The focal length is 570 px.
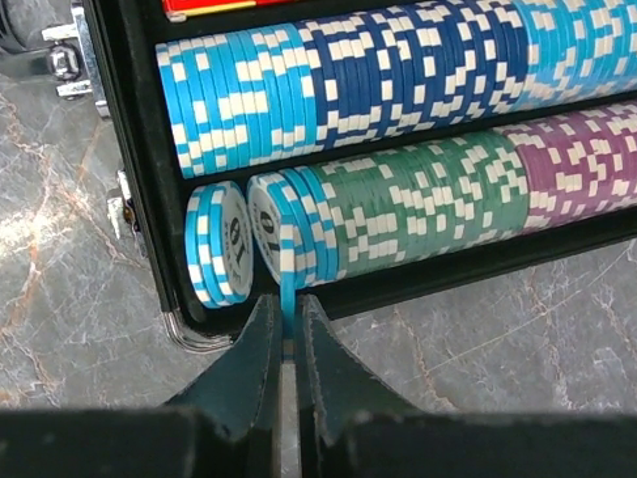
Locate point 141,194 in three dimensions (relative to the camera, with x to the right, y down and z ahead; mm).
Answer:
(-52, -13, 165)

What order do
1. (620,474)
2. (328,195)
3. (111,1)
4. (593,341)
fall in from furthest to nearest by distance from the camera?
1. (593,341)
2. (328,195)
3. (111,1)
4. (620,474)

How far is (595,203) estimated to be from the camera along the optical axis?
0.198 meters

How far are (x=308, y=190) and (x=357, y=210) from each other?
16 millimetres

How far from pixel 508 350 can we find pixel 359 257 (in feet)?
0.408

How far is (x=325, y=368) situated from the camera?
0.093 m

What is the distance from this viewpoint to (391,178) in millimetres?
178

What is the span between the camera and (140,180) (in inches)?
6.48

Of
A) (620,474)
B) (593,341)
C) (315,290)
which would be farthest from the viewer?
(593,341)

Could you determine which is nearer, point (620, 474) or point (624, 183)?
point (620, 474)

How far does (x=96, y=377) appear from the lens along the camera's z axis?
0.698 ft

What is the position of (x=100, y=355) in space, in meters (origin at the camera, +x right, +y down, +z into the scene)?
(-0.083, 0.044, 0.211)

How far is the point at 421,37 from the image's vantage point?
165 millimetres

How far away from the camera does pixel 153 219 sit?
169 millimetres

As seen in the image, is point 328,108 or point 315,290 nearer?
point 328,108

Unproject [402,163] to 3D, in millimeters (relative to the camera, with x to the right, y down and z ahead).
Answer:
(27, -24, 182)

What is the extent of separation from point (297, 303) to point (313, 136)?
0.056 meters

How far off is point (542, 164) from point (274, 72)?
0.094m

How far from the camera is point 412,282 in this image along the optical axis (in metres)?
0.199

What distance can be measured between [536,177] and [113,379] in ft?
0.558

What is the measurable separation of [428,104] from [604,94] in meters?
0.072

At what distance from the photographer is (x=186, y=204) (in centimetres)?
16.7

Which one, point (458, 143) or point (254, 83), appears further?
point (458, 143)
